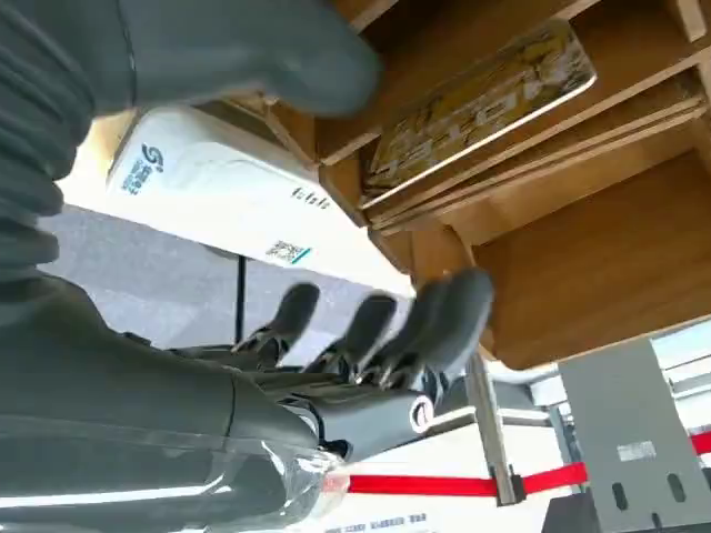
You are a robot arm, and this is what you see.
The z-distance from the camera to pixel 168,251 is 5.4 ft.
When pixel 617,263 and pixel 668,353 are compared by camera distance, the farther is pixel 668,353.
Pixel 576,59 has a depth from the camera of 0.3 ft.
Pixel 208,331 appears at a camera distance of 7.0 ft.
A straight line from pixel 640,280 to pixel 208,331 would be 7.0 ft long.
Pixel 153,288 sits 5.9 ft from the camera.
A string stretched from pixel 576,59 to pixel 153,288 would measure 6.2 ft.
